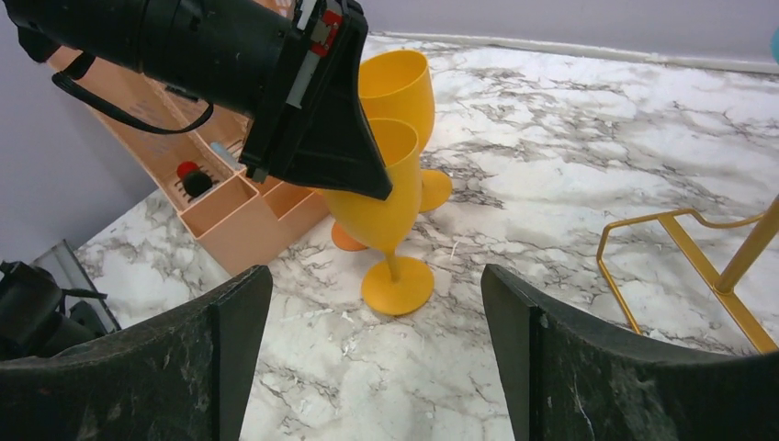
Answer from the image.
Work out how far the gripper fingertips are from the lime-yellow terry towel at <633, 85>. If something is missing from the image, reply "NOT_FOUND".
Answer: NOT_FOUND
